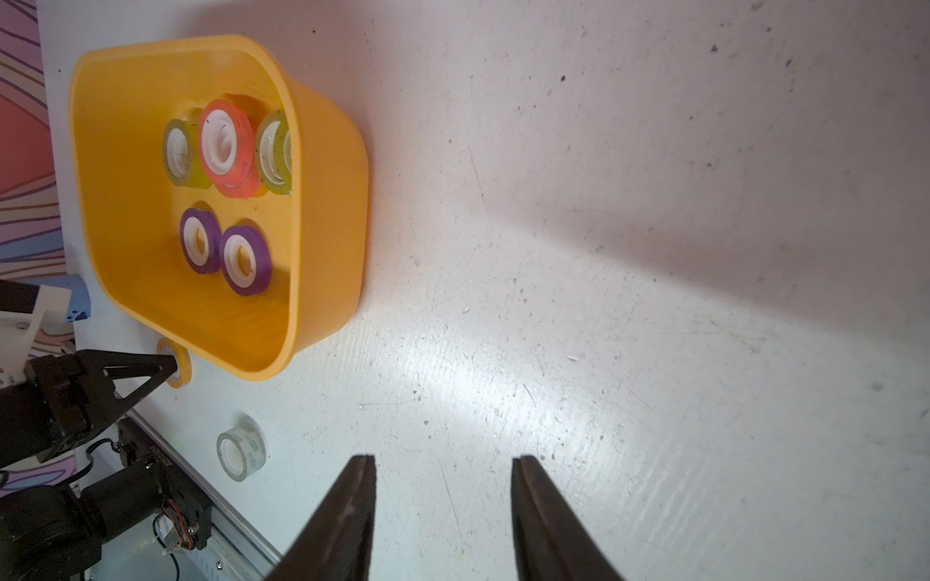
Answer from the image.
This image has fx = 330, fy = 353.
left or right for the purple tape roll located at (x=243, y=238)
Left
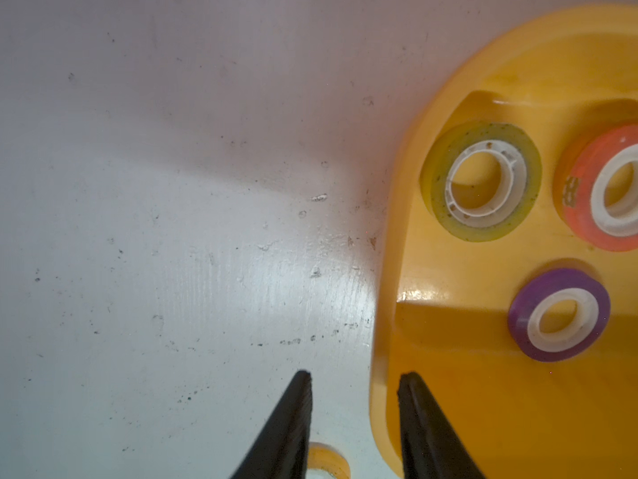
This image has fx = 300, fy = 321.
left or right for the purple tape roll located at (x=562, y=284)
Right
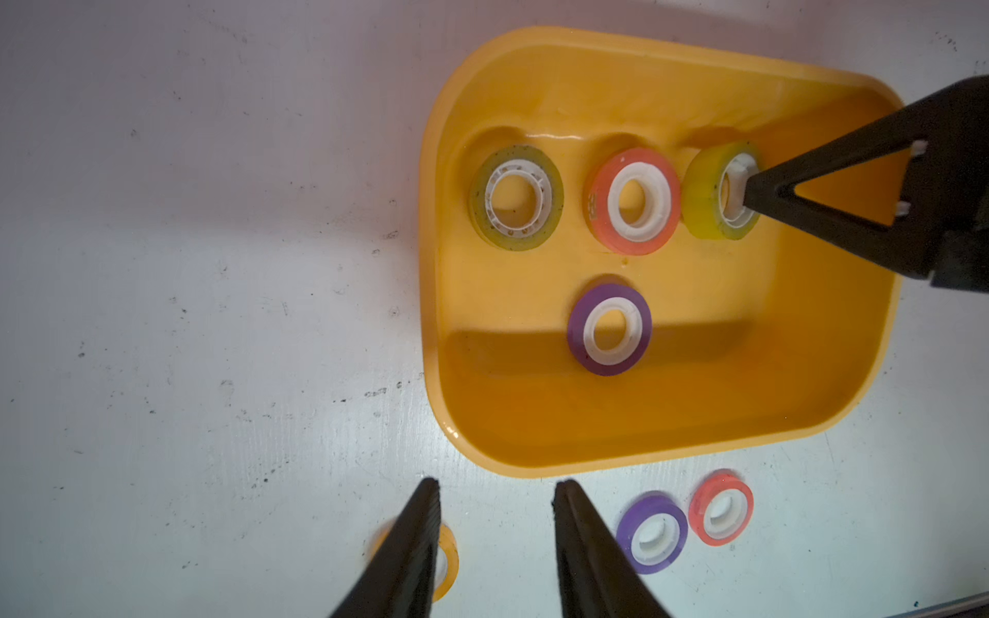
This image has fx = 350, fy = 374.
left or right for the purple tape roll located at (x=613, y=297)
Right
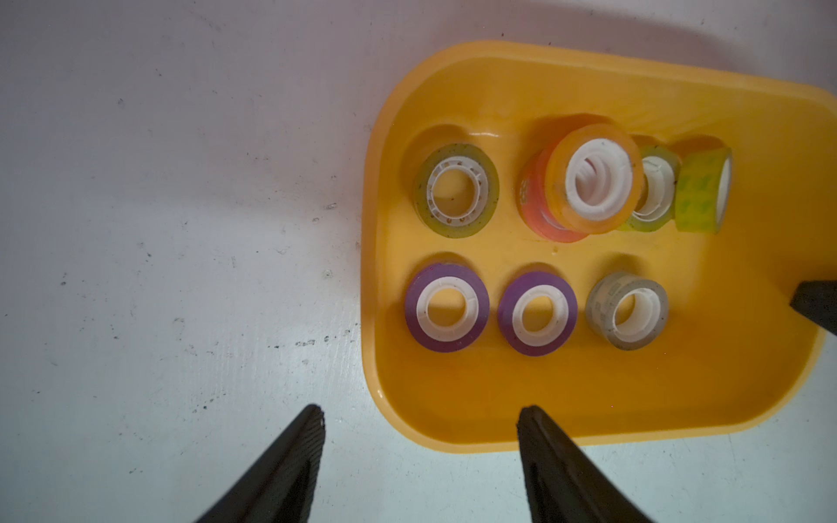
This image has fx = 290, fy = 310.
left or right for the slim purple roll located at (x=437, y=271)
Right
